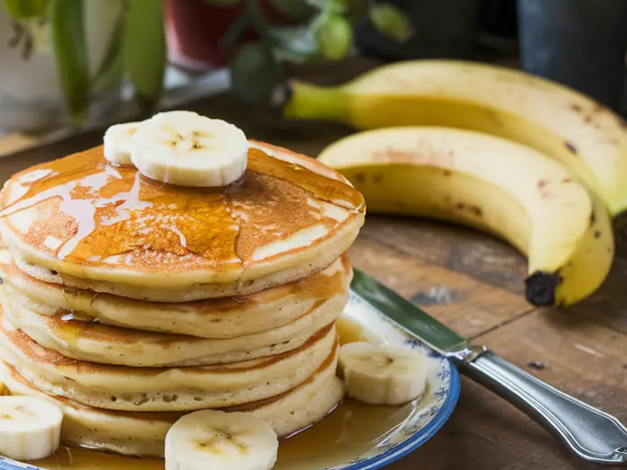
nearer the camera? the bunch of ripe bananas at (x=497, y=164) or the top pancake at (x=181, y=225)
[A] the bunch of ripe bananas
[B] the top pancake
=> B
Depth estimate for the silver butter knife at (x=525, y=392), please.
[A] 40.4 cm
[B] 137.8 cm
[C] 74.6 cm
=> C
Along whichever side is longest, how long is the top pancake at (x=181, y=225)?
[A] 12.6 cm
[B] 7.5 cm
[C] 4.5 cm
[D] 2.7 cm
=> A
